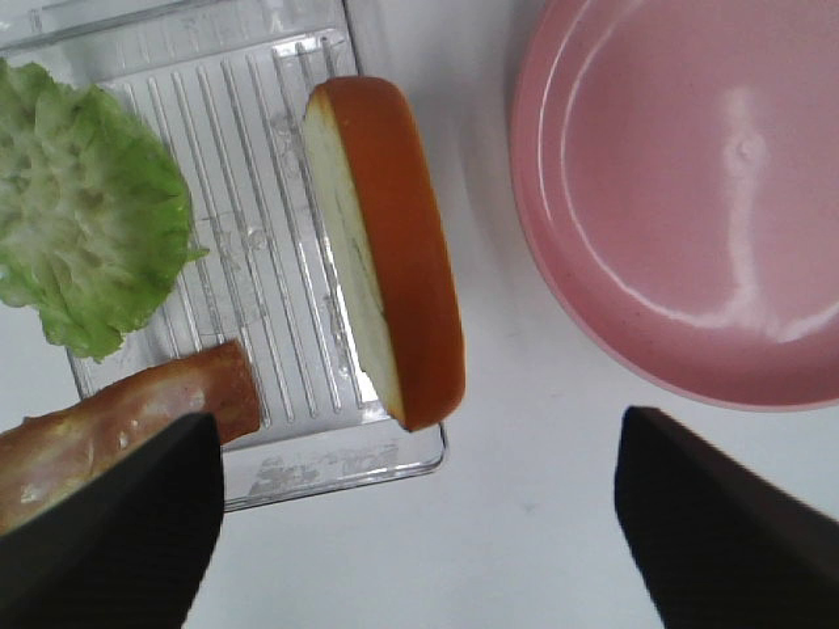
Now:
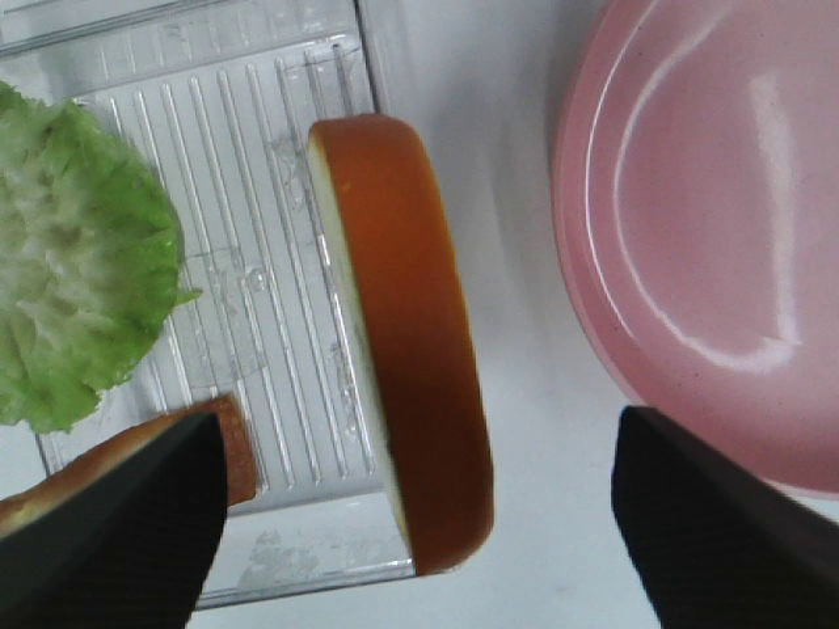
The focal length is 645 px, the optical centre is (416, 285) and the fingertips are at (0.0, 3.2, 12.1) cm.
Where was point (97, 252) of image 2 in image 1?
[118, 215]
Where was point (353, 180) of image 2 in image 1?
[353, 118]
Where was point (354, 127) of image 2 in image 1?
[352, 82]
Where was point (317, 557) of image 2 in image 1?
[317, 470]
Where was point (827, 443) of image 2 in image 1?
[754, 369]
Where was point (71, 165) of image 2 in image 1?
[94, 140]
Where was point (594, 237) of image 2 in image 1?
[547, 198]
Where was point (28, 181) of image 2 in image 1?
[60, 151]
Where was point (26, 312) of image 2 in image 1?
[63, 259]
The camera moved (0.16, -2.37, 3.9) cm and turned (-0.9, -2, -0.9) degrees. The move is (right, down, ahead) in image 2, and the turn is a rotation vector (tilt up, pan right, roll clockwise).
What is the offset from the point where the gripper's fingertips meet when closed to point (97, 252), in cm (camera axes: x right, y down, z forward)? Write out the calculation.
Match in image 1: (118, 215)
Lens distortion: small
With the camera's turn undone = (118, 215) rotated by (0.9, 2, 0.9) degrees = (146, 201)
Shift in y = 201 − 252 = -51 px
Pixels from centre = 201 − 285 = -84 px
Depth = (focal length × move down − pixels from centre × move ahead) ÷ shift = (645 × (-2.37) − (-84) × 3.9) ÷ (-51) = (-1528.65 − (-327.6)) ÷ (-51) = -1201.05 ÷ (-51) = 23.6 cm
Right of the camera = (x − centre x) × depth ÷ focal length = (97 − 416) × 23.6 ÷ 645 = -11.7 cm
Down from the camera = (y − centre y) × depth ÷ focal length = (252 − 285) × 23.6 ÷ 645 = -1.2 cm
From the fingertips = (right, down, depth) − fingertips = (-11.7, -1.2, 23.6) − (0.0, 3.2, 12.1) = (-11.7, -4.4, 11.5) cm
Would closing now pinch that exact spot? no
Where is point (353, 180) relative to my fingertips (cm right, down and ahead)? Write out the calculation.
Match in image 1: (353, 118)
Lens distortion: small
With the camera's turn undone = (353, 118) rotated by (0.9, 2, 0.9) degrees = (378, 107)
Shift in y = 107 − 180 = -73 px
Pixels from centre = 107 − 285 = -178 px
Depth = (focal length × move down − pixels from centre × move ahead) ÷ shift = (645 × (-2.37) − (-178) × 3.9) ÷ (-73) = (-1528.65 − (-694.2)) ÷ (-73) = -834.45 ÷ (-73) = 11.4 cm
Right of the camera = (x − centre x) × depth ÷ focal length = (353 − 416) × 11.4 ÷ 645 = -1.1 cm
Down from the camera = (y − centre y) × depth ÷ focal length = (180 − 285) × 11.4 ÷ 645 = -1.9 cm
From the fingertips = (right, down, depth) − fingertips = (-1.1, -1.9, 11.4) − (0.0, 3.2, 12.1) = (-1.1, -5.1, -0.7) cm
Would closing now pinch that exact spot? no
